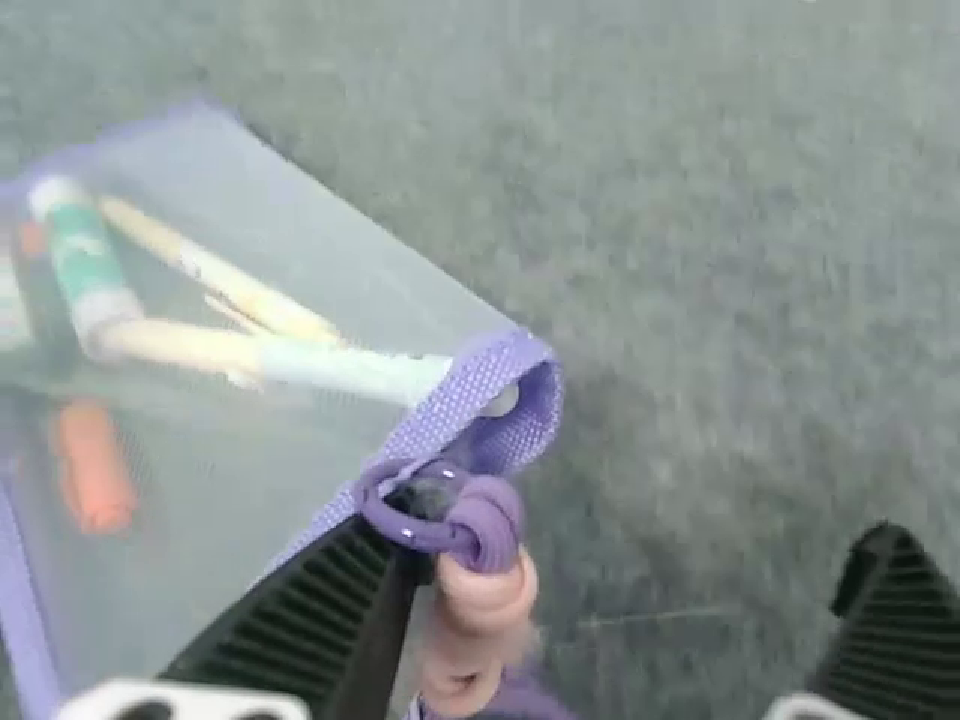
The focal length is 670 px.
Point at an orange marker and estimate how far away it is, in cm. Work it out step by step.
Position in the image: (90, 465)
Endpoints: (75, 401), (109, 533)
Apparent span = √((109 - 75)² + (533 - 401)²) = 136 px
True span ≈ 3.8 cm
Distance from the camera = focal length · true span / apparent span = 670 · 3.8 / 136 = 18.7 cm
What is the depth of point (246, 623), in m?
0.085
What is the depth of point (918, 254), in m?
0.271
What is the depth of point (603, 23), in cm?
33.7
